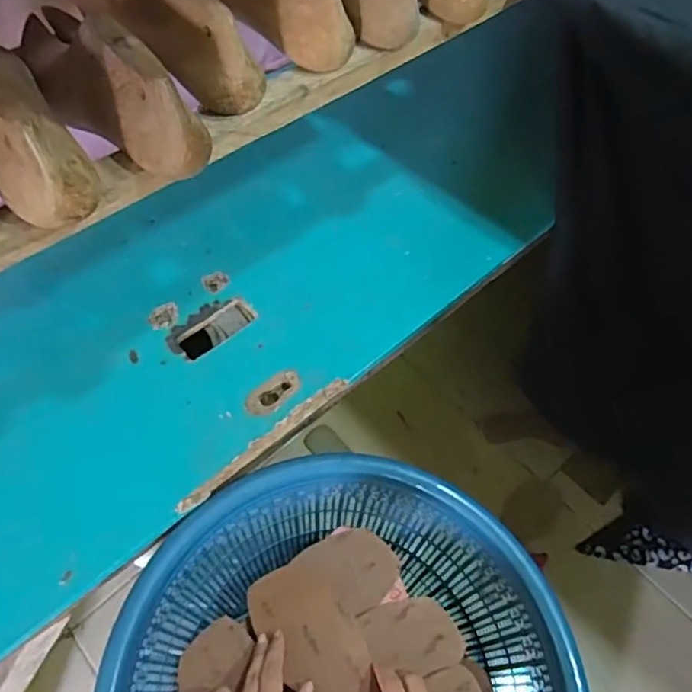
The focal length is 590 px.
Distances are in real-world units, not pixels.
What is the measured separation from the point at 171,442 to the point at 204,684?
0.731 ft

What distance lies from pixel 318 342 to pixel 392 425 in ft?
2.079

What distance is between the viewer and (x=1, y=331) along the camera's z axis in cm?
61.2

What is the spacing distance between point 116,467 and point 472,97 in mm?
620

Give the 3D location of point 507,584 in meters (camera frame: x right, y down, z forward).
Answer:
(0.150, 0.221, 0.573)

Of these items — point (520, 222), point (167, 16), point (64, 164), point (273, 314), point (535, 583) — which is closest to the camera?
point (64, 164)

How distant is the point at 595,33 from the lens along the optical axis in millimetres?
524

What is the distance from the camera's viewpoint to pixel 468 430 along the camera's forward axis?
1200 mm

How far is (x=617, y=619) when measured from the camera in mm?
1077

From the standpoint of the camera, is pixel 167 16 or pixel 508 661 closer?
pixel 167 16

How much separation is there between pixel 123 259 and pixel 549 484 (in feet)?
2.969

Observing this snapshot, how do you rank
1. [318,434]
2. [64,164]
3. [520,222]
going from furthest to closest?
1. [318,434]
2. [520,222]
3. [64,164]

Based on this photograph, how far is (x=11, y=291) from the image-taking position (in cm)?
63.3

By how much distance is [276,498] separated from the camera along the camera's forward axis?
59.9 cm

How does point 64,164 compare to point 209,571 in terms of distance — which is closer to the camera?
point 64,164

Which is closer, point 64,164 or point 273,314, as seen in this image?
point 64,164

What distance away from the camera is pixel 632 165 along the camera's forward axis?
0.656 m

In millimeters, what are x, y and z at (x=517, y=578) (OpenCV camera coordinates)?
(155, 209, 557)

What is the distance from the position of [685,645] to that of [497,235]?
0.829 meters

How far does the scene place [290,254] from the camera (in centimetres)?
67.5

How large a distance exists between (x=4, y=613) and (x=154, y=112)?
1.363 ft

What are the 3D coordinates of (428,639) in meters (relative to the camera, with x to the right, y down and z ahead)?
(0.080, 0.284, 0.602)

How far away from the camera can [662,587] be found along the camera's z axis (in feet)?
3.596
